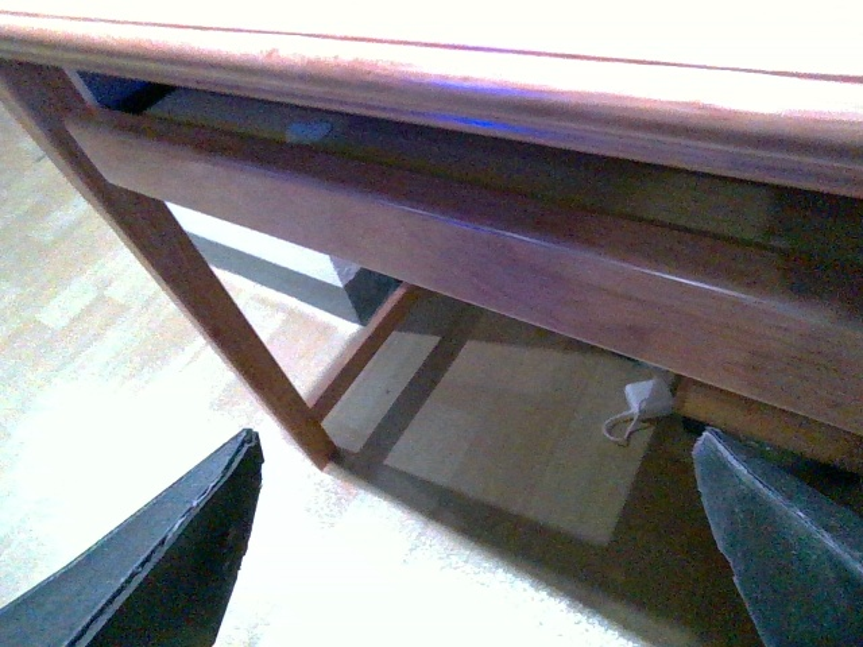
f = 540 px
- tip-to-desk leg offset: 0.277 meters to the left, then 0.027 meters up, then 0.320 meters forward
